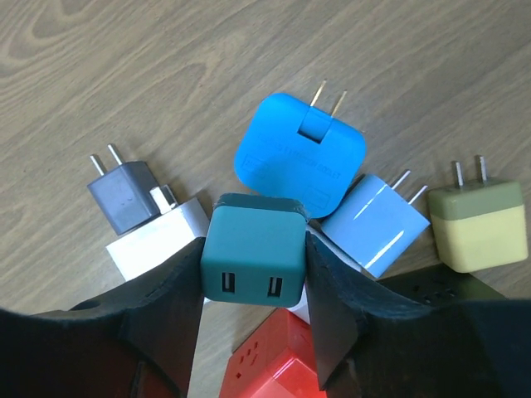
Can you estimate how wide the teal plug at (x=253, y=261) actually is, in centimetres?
3.9 centimetres.
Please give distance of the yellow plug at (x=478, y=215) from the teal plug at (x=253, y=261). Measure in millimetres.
129 millimetres.
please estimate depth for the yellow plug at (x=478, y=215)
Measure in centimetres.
17.3 centimetres.
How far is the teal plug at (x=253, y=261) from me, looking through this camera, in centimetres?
12.2 centimetres.
